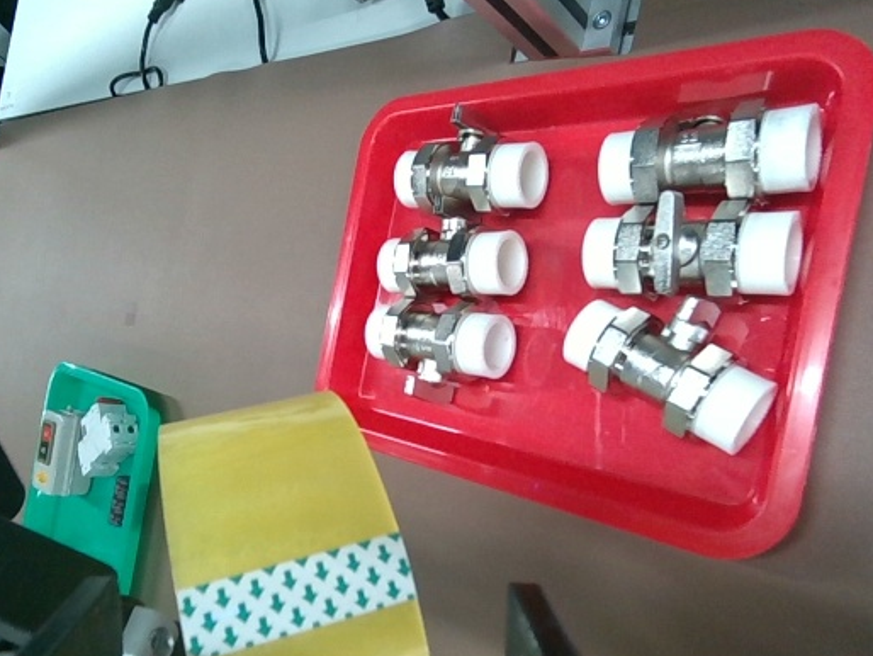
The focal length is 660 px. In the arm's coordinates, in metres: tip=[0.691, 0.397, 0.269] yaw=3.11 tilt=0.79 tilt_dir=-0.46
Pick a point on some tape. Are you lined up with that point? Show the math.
Tape: at (304, 644)
Going straight down, the gripper lands at: (321, 597)
Offset right in the picture ≈ 0.013 m, after correcting for the viewing angle (in raw pixels, the point is left of the landing spot)
Offset up in the picture ≈ -0.006 m
Picture right, in the arm's axes = (cos(yaw), sin(yaw)) = (cos(3.11), sin(3.11)) = (-1.000, 0.032)
Picture up, in the arm's axes = (-sin(yaw), cos(yaw)) = (-0.032, -1.000)
Move = offset right · picture right + offset up · picture up = 0.013 · (-1.000, 0.032) + (-0.006) · (-0.032, -1.000) = (-0.013, 0.006) m
Goal = tip + move = (0.691, 0.397) + (-0.013, 0.006) = (0.678, 0.403) m
Length of the move = √((-0.013)² + 0.006²) = 0.014 m
Lined up (within 0.02 m)? 0.014 < 0.02, so yes
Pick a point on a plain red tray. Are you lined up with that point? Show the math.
Plain red tray: at (535, 435)
Going straight down, the gripper lands at: (321, 597)
Offset right in the picture ≈ -0.077 m, after correcting for the viewing angle (in raw pixels, the point is right of the landing spot)
Offset up in the picture ≈ 0.055 m
Picture right, in the arm's axes = (cos(yaw), sin(yaw)) = (cos(3.11), sin(3.11)) = (-1.000, 0.032)
Picture up, in the arm's axes = (-sin(yaw), cos(yaw)) = (-0.032, -1.000)
Move = offset right · picture right + offset up · picture up = -0.077 · (-1.000, 0.032) + 0.055 · (-0.032, -1.000) = (0.075, -0.057) m
Goal = tip + move = (0.691, 0.397) + (0.075, -0.057) = (0.766, 0.340) m
Length of the move = √(0.075² + (-0.057)²) = 0.094 m
Lined up (within 0.02 m)? 0.094 ≥ 0.02, so no
